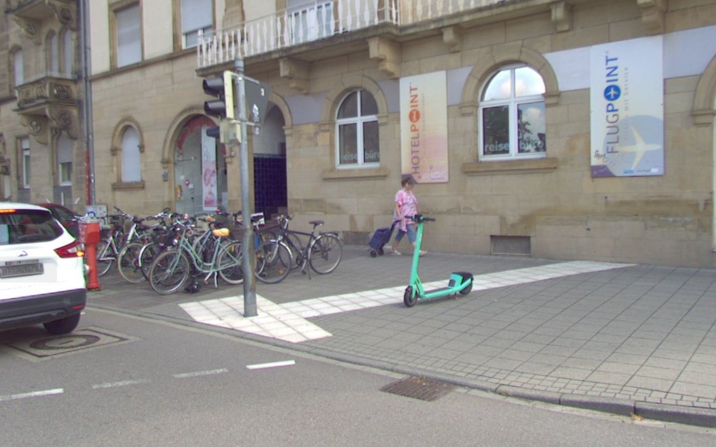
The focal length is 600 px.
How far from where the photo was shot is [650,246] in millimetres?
10357

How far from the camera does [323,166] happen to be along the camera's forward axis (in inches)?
562

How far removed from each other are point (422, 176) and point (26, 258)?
8.67 meters

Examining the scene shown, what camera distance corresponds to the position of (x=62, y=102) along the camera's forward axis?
2059 cm

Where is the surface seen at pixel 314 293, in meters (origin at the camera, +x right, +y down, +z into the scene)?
(-0.66, 1.01, 8.96)

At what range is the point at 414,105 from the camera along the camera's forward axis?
41.9 ft

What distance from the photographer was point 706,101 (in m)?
9.77

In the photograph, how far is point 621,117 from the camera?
34.4 ft

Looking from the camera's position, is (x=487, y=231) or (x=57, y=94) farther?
(x=57, y=94)

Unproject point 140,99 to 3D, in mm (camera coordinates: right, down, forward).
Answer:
(-6938, -3836, 18637)

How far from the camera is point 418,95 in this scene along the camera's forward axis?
12.7m

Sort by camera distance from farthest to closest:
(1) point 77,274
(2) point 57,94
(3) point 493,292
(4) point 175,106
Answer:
1. (2) point 57,94
2. (4) point 175,106
3. (3) point 493,292
4. (1) point 77,274

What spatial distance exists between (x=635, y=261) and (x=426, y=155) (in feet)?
14.2

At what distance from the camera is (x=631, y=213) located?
10457 millimetres

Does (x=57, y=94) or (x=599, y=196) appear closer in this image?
(x=599, y=196)

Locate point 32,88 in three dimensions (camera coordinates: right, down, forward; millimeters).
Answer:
(-11802, -4753, 20873)

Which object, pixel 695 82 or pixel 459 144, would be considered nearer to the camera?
pixel 695 82

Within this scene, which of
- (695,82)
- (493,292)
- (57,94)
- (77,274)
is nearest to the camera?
(77,274)

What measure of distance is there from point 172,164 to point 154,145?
0.87 m

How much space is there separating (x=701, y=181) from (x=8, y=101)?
24742mm

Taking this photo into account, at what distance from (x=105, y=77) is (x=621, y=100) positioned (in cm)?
1607

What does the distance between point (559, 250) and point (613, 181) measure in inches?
58.2

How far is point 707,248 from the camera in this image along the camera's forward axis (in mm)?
9886
